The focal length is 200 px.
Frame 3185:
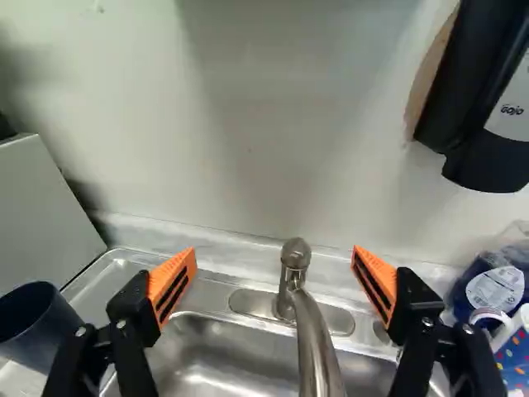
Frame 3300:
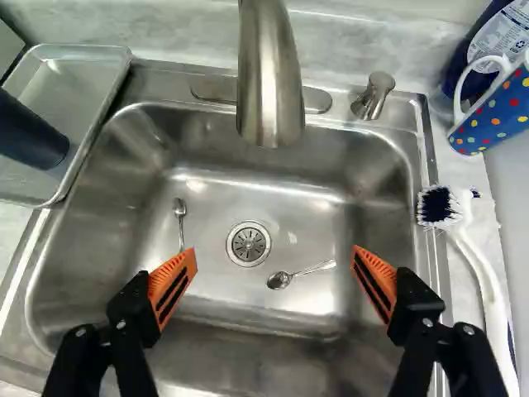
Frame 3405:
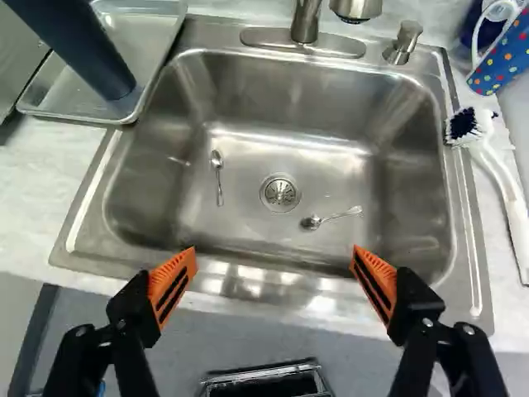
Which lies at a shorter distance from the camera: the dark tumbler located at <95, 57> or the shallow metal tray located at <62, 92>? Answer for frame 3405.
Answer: Looking at the dark tumbler located at <95, 57> and the shallow metal tray located at <62, 92>, what sits nearer the lens is the dark tumbler.
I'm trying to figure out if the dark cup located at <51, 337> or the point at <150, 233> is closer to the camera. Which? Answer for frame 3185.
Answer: Between the dark cup located at <51, 337> and the point at <150, 233>, the lens is nearest to the dark cup located at <51, 337>.
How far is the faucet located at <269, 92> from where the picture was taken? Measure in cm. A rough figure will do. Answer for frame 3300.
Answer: Seen from the camera, the faucet located at <269, 92> lies at a depth of 13 cm.
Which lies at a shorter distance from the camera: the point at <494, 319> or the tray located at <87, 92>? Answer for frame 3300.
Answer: Between the point at <494, 319> and the tray located at <87, 92>, the lens is nearest to the point at <494, 319>.
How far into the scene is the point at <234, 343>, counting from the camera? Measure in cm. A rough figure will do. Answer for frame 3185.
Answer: From the lens, the point at <234, 343> is about 43 cm away.
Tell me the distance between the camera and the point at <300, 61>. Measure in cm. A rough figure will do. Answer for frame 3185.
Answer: The point at <300, 61> sits 26 cm from the camera.
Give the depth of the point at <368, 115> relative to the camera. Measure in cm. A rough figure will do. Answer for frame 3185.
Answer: Seen from the camera, the point at <368, 115> lies at a depth of 28 cm.
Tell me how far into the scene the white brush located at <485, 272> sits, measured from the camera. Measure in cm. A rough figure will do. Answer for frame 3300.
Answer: The distance from the camera to the white brush located at <485, 272> is 26 cm.
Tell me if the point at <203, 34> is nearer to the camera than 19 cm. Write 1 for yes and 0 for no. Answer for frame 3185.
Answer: 0
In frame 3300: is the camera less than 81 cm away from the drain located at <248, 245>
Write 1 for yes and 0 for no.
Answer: 1
